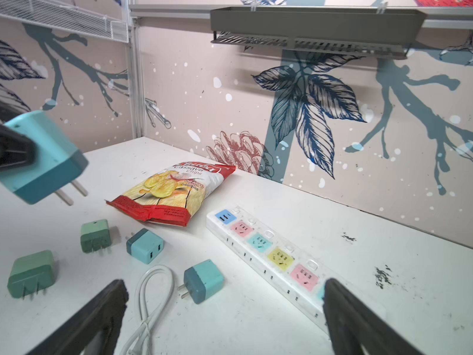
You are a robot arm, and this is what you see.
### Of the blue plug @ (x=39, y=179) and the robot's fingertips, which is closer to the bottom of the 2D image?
The robot's fingertips

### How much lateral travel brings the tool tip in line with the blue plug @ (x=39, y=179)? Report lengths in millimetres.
left 115

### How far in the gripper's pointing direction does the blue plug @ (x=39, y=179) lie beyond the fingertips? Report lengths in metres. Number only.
0.050

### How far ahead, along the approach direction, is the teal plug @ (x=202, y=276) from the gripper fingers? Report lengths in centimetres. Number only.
13.1

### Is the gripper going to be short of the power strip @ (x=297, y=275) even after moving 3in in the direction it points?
Yep

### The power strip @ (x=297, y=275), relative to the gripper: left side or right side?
right

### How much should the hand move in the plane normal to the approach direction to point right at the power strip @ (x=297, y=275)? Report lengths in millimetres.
right 113, down 177

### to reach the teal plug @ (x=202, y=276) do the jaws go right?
Nope

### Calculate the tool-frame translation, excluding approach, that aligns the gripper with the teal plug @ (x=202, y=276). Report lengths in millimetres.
left 28, down 163

